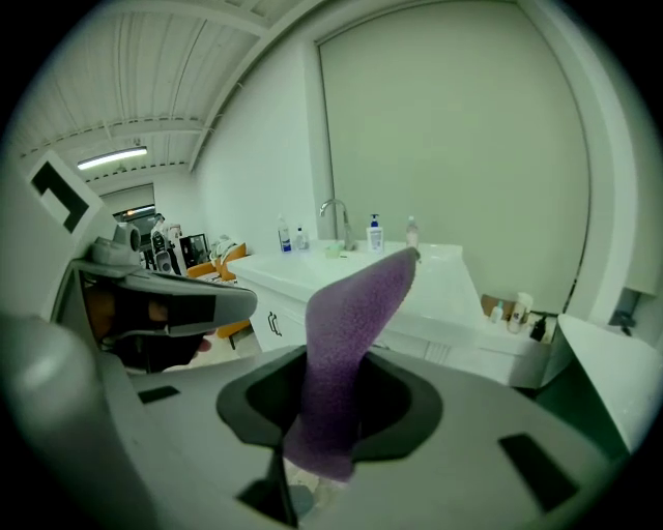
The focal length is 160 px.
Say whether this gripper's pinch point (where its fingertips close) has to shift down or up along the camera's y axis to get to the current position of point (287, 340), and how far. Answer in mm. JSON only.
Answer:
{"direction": "down", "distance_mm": 271}

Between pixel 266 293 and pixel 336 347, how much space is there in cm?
59.8

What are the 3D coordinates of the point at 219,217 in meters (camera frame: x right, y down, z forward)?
(-1.720, -0.742, 1.992)

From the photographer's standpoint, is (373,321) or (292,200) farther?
(292,200)

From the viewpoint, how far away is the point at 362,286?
0.326 ft

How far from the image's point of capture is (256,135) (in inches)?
40.58

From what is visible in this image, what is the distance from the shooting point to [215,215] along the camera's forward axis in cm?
206.7

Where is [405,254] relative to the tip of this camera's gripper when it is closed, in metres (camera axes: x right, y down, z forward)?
(0.062, -0.063, 0.005)

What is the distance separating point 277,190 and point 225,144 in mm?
1358

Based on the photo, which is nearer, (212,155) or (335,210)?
(335,210)

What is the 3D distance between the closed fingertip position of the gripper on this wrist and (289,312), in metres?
0.47

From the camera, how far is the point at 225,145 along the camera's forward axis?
1.40 m

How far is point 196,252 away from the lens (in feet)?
9.25

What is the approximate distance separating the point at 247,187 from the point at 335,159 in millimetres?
936

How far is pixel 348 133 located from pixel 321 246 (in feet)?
2.44

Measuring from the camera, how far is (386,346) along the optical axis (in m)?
0.33

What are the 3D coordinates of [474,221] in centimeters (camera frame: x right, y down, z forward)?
(68.5, -22.3, 58.7)

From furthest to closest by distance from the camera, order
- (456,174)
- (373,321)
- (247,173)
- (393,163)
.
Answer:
(247,173) → (393,163) → (456,174) → (373,321)

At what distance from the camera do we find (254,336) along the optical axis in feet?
4.13

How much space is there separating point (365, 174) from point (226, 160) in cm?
176.9

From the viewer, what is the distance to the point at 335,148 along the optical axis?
2.889 feet

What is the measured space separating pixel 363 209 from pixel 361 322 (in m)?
0.93

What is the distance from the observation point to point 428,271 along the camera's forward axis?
1.440 feet

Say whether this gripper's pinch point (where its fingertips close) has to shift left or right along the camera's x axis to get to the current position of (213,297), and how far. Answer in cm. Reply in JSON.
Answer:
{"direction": "left", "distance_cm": 8.1}

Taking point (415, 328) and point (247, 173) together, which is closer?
point (415, 328)

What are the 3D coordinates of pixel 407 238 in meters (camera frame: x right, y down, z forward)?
(0.297, -0.114, 0.586)

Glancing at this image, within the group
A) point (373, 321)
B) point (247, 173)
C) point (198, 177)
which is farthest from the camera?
point (198, 177)
